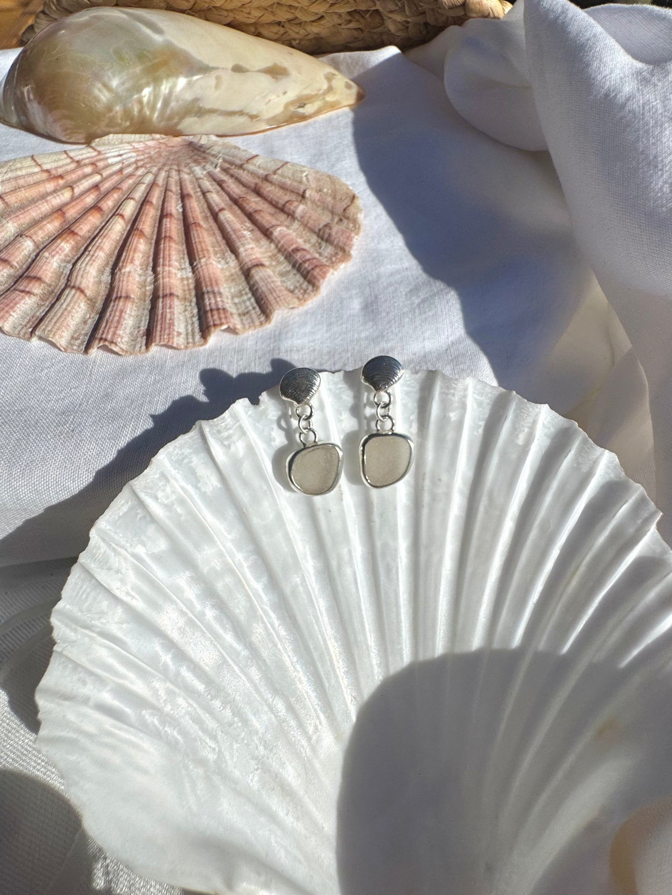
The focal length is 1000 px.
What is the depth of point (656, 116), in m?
0.194
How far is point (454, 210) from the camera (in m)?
0.238
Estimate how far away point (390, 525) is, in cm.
18.9
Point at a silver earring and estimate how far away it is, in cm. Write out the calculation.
Location: (384, 439)
Opposite edges: (382, 356), (385, 486)
Apparent span = sqrt((385 - 382)^2 + (486 - 356)^2) = 130 px
True span: about 2.4 cm
Distance = focal length * true span / apparent span = 1000 * 2.4 / 130 = 18.5 cm
